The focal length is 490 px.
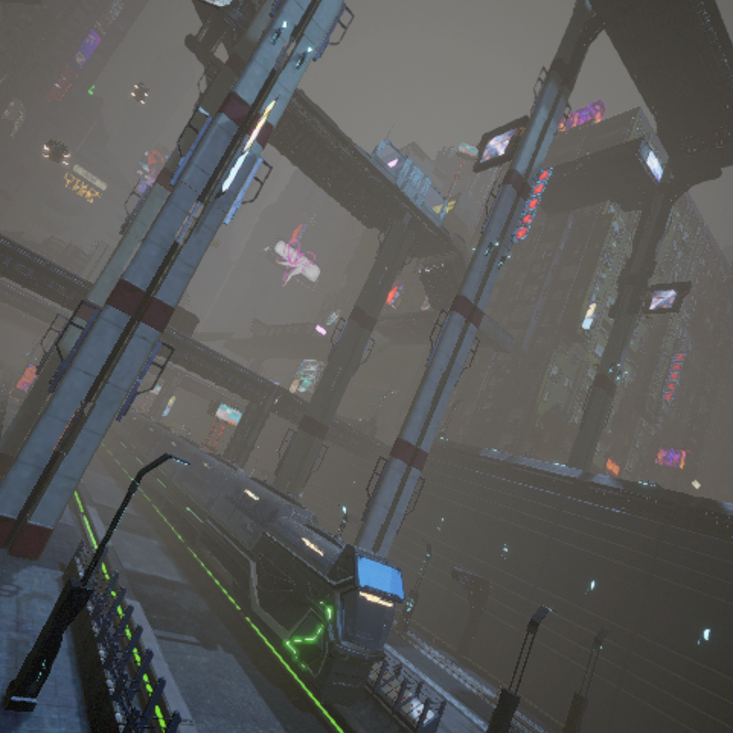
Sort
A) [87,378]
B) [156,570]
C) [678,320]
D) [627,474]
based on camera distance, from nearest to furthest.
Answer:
[87,378], [156,570], [627,474], [678,320]

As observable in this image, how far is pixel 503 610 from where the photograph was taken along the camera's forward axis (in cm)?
3131

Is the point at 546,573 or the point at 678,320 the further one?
the point at 678,320

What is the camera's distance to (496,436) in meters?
52.5

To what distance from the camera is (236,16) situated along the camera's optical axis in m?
31.7

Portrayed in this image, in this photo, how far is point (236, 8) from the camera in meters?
31.6

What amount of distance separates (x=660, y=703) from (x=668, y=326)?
169 feet

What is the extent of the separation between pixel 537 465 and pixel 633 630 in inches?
459

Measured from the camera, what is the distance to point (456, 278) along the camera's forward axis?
1803 inches

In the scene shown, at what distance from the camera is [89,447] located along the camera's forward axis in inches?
680

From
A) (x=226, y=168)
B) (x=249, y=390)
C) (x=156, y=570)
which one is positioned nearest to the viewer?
(x=226, y=168)

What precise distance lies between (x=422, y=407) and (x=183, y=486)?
64.6ft

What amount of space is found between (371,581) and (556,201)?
45077 millimetres

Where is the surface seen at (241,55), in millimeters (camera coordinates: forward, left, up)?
(31042, 7940, 19582)

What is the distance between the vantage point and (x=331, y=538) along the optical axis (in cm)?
2095

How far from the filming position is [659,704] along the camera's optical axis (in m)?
23.7

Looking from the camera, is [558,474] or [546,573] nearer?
[546,573]

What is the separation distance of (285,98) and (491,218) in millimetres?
14132

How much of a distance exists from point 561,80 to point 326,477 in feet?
132

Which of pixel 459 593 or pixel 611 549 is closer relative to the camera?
pixel 611 549

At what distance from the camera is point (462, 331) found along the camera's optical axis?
28766mm

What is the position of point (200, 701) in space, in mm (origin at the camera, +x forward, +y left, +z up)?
(14671, 5156, -10395)

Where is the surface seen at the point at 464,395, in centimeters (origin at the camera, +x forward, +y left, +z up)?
(5804, -1145, -352)
